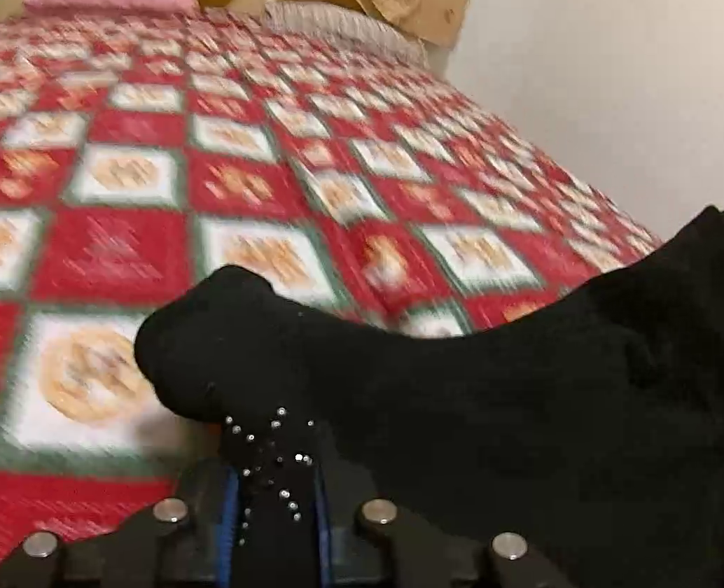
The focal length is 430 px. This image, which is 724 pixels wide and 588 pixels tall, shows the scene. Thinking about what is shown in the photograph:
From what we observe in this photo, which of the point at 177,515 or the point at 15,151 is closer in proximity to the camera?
the point at 177,515

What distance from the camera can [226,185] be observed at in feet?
1.043

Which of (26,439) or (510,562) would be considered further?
(26,439)

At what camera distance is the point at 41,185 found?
0.805 feet

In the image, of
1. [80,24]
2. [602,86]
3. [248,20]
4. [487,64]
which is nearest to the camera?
[80,24]

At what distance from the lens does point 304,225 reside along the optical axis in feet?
1.029

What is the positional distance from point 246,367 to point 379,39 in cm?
157.2

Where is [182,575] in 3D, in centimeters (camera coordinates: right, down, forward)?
(-2.8, 4.7, 5.5)

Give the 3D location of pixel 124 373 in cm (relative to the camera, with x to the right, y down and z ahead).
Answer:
(-10.4, 3.5, 16.7)

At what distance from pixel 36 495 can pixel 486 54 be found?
7.516 feet

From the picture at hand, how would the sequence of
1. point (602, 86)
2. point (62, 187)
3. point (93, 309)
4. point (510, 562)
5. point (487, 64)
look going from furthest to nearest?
point (487, 64)
point (602, 86)
point (62, 187)
point (93, 309)
point (510, 562)

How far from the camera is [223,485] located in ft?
0.269

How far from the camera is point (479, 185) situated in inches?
20.00

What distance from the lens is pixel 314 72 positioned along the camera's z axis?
75.7 cm

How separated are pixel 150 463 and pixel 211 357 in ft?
0.206

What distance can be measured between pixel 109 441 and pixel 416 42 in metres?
2.016

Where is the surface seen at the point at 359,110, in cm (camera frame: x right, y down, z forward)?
(0.6, -28.1, 62.1)

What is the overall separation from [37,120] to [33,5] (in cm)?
107.9

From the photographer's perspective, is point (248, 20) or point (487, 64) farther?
point (487, 64)

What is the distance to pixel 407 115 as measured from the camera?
693mm

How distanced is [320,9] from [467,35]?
810mm

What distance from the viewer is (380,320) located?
0.261 metres

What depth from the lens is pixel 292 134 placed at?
44.9 centimetres
